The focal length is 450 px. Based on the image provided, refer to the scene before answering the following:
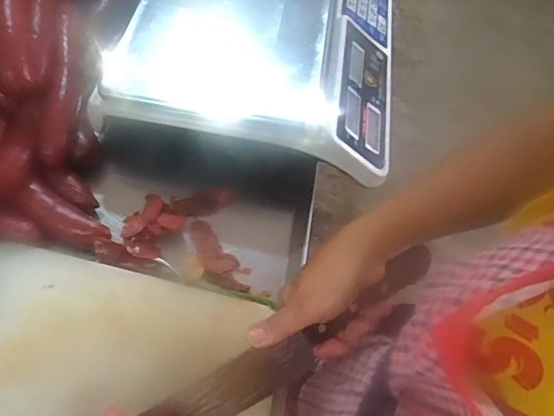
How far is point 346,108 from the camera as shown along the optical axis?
0.498 metres

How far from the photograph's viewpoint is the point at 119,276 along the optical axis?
423 millimetres

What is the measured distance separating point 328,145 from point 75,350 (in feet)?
1.007

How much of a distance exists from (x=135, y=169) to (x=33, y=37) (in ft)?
0.702

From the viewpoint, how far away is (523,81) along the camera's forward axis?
1.934 feet

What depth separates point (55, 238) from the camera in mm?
432

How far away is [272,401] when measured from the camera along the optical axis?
0.390 meters

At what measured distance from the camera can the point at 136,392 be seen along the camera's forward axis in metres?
0.390

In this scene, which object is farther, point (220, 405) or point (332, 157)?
point (332, 157)

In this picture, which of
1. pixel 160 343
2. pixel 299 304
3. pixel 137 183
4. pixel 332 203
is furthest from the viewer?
pixel 332 203

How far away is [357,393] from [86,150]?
355 mm

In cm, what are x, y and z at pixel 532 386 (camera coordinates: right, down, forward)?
(11.1, 7.8, 23.5)

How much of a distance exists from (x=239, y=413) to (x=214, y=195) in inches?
8.72

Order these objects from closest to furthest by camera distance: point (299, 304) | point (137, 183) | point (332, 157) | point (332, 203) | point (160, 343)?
point (299, 304)
point (160, 343)
point (332, 157)
point (137, 183)
point (332, 203)

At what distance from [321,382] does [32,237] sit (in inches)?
12.10

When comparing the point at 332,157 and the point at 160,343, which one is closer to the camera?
the point at 160,343

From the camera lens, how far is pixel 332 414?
38.9 cm

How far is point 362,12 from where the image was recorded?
0.611 meters

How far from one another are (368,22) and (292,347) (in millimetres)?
436

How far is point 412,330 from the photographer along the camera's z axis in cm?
28.3

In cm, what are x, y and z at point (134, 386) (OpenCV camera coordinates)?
(-12.5, 15.3, 39.1)

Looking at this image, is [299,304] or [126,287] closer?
[299,304]

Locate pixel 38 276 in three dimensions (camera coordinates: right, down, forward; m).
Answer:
(-0.232, 0.067, 0.414)
